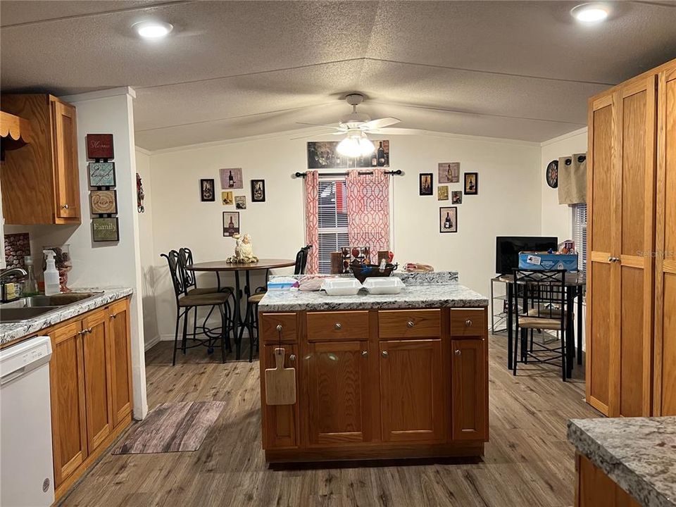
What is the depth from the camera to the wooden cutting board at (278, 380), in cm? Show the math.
Opposite edges: (279, 347), (281, 405)
Physical size across the line of sight ≈ 31.3 cm
Size in the image = √((281 − 279)² + (405 − 347)²) = 58 px
Focal length ≈ 530 px
Distance = focal length × physical size ÷ size in the image = 530 × 31.3 ÷ 58 = 286.0 cm
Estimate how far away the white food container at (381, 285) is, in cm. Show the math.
Opposite edges: (362, 286), (404, 284)
Physical size across the line of sight ≈ 25.0 cm
Size in the image = √((404 − 362)² + (286 − 284)²) = 42 px
Distance = focal length × physical size ÷ size in the image = 530 × 25.0 ÷ 42 = 315.5 cm
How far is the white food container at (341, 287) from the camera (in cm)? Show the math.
Opposite edges: (321, 286), (361, 286)
Physical size across the line of sight ≈ 24.3 cm
Size in the image = 361 − 321 = 40 px
Distance = focal length × physical size ÷ size in the image = 530 × 24.3 ÷ 40 = 322.0 cm
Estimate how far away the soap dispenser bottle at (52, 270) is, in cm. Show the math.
Opposite edges: (50, 249), (52, 294)
Physical size across the line of sight ≈ 28.6 cm
Size in the image = √((52 − 50)² + (294 − 249)²) = 45 px
Distance = focal length × physical size ÷ size in the image = 530 × 28.6 ÷ 45 = 336.8 cm
